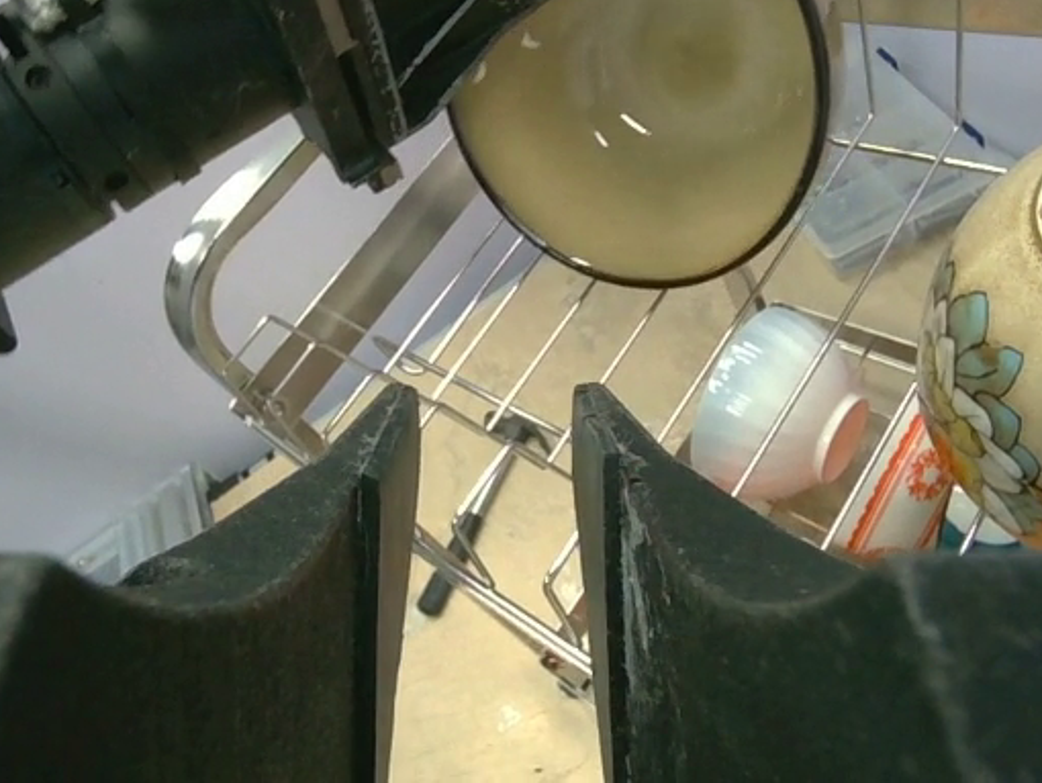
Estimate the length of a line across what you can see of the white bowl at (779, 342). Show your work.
True size ≈ 8.8 cm
Opposite edges: (712, 376), (856, 449)
Apparent size = √((856 - 712)² + (449 - 376)²) = 161 px
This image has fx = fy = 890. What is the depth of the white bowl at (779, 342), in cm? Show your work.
Distance from the camera = focal length · true size / apparent size = 890 · 8.8 / 161 = 48.6 cm
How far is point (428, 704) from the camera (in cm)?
61.5
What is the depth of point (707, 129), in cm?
29.3
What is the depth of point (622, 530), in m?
0.088
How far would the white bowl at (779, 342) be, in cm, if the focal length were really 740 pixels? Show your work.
Distance from the camera = focal length · true size / apparent size = 740 · 8.8 / 161 = 40.4 cm
